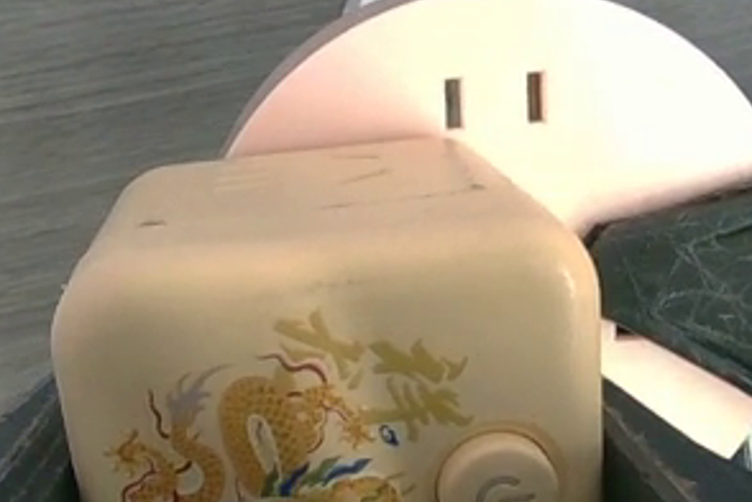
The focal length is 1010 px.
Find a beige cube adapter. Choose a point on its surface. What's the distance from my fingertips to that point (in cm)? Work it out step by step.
Where the fingertips would meet: at (348, 382), depth ≈ 14.9 cm
Beige cube adapter: at (331, 354), depth ≈ 9.8 cm
Ahead = object depth − fingertip depth = 9.8 − 14.9 = -5.1 cm
Right of the fingertips ≈ -0.1 cm
Down from the fingertips ≈ -0.9 cm
Total distance = √(ahead² + right² + down²) = √((-5.1)² + (-0.1)² + (-0.9)²) = 5.2 cm
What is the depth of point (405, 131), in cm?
15.5
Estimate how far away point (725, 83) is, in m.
0.15
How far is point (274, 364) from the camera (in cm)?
9.7
